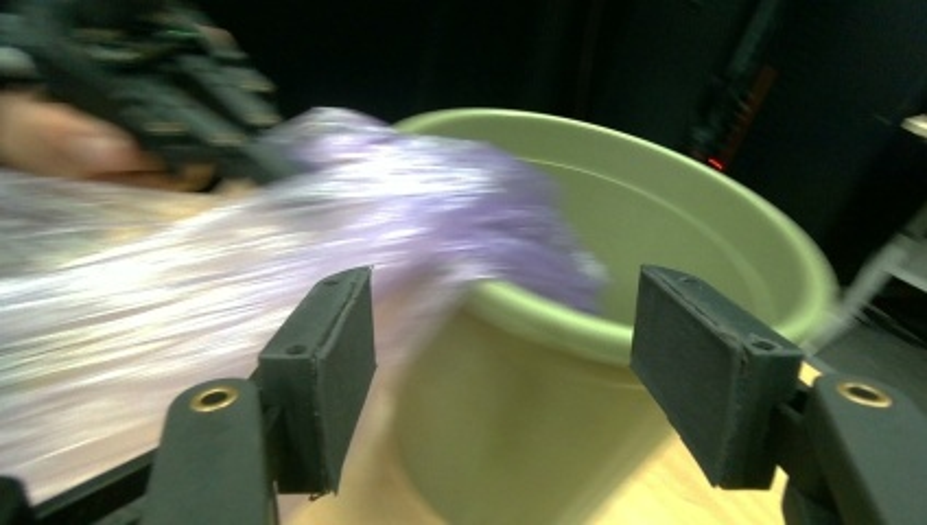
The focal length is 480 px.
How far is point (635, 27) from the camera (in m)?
1.478
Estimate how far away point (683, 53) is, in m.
1.445
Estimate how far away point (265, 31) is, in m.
1.122
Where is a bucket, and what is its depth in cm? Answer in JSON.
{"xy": [530, 423], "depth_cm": 20.1}
